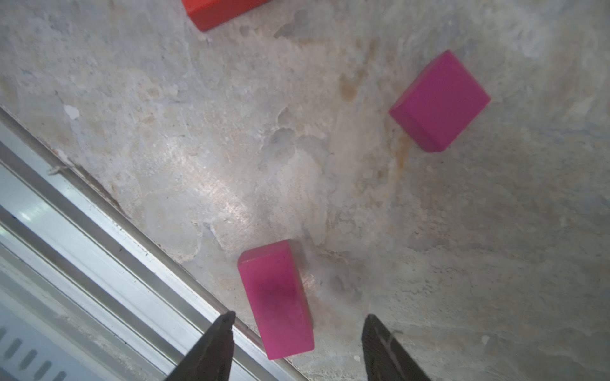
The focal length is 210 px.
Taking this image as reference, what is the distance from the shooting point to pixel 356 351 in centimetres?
14.0

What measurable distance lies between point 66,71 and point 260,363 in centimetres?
19.2

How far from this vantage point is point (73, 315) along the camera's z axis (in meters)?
0.13

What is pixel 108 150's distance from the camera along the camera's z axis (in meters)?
0.12

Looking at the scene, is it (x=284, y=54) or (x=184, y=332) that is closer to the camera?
(x=284, y=54)

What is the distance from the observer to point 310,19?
0.11 meters

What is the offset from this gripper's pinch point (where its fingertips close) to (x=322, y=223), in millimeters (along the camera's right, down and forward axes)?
(14, -37, 31)

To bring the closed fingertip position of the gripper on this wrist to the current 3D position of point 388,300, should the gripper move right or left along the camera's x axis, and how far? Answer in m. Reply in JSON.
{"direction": "right", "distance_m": 0.057}

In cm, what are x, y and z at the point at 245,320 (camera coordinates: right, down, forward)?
(-3.3, 7.2, 13.7)

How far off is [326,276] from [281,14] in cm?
13.6

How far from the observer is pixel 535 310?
0.442ft

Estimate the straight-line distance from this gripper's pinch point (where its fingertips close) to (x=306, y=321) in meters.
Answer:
0.03

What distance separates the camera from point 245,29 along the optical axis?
11.0cm

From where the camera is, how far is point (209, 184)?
12.2 centimetres

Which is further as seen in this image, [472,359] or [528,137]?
[472,359]

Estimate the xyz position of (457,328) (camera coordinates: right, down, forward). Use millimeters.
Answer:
(103, 77, 137)

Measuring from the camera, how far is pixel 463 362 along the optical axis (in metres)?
0.14

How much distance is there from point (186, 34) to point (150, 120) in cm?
4.6

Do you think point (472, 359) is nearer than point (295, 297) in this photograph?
No

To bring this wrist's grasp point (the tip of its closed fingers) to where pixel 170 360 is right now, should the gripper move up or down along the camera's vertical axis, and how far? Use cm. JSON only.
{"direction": "down", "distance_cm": 4.7}

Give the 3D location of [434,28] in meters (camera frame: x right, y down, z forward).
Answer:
(0.071, -0.082, 0.110)

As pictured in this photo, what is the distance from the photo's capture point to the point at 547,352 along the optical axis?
0.458 feet

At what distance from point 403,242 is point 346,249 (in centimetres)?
3.5

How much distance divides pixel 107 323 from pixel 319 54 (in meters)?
0.20
